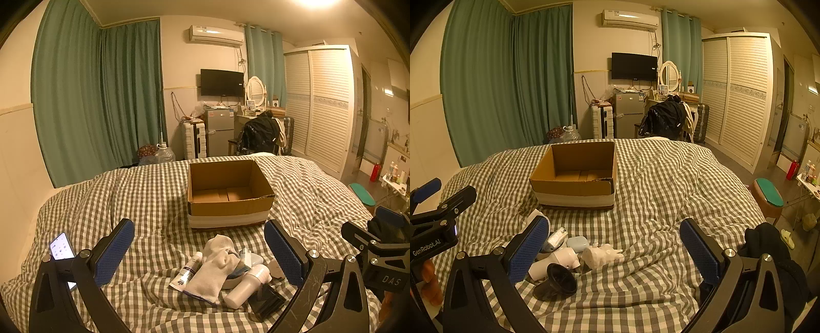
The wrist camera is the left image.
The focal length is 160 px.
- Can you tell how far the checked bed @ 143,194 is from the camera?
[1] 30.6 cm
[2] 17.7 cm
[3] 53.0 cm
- 3
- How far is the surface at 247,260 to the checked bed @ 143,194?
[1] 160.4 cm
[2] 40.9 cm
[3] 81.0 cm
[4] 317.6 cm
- 2
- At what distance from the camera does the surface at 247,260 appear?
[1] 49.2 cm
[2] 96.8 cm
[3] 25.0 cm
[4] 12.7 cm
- 3
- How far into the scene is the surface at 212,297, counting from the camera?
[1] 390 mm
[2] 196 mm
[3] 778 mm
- 2
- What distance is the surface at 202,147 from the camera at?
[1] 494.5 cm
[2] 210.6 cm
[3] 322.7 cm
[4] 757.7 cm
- 2
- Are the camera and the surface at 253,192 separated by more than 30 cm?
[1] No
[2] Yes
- 2
